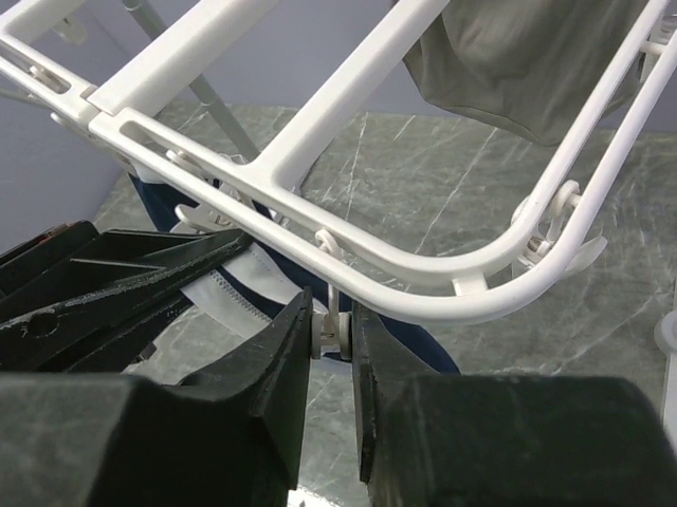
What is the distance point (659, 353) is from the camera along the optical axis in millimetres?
474

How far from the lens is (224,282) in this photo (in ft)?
0.563

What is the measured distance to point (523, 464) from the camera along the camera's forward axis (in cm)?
3.0

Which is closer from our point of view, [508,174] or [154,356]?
[508,174]

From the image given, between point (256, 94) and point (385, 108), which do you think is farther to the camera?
point (256, 94)

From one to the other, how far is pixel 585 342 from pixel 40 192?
974mm

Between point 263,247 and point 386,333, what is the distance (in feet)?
0.284

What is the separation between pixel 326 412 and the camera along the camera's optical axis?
56.2cm

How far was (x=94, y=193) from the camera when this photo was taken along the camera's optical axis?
908 millimetres

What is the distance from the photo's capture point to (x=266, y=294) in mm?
174

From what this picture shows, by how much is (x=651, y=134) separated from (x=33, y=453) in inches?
29.41

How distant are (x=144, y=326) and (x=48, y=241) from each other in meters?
0.061

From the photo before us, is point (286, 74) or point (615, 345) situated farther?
point (286, 74)

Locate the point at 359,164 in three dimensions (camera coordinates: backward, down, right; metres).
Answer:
(-0.732, -0.154, 0.022)

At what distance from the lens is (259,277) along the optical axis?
0.173 meters

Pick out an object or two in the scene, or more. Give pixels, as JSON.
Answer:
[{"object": "hanger", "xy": [331, 245]}]

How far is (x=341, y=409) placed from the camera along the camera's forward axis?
0.558 meters

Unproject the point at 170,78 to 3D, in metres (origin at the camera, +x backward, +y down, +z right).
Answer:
(-0.184, -0.077, -0.078)
